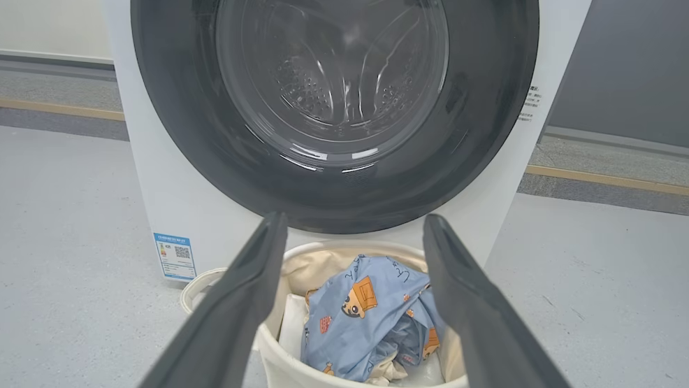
Operator: Determine whether the metal drum at pixel x=339, y=81 is positioned at a distance of less than 100 centimeters from the camera.
Robot: Yes.
Operator: Is point x=567, y=205 nearer the camera than point x=16, y=22, or is it the reverse?
Robot: point x=567, y=205
Operator: Report the depth value at point x=327, y=137. Answer in centimeters. Just the number.
Robot: 51.8
Operator: Find the depth of point x=1, y=263. Answer in centimeters. Just the number.
Robot: 74.8
Operator: Straight-line distance, the metal drum at pixel x=339, y=81 to point x=90, y=119? Answer in centimeters. Just the number.
Robot: 117.2
Operator: What's the length of the vector from point x=327, y=137 to point x=1, y=263? Answer in centimeters. Just the number.
Robot: 78.5
Operator: What depth does the camera see point x=90, y=119 at? Answer in centimeters. Just the number.
Robot: 123.7
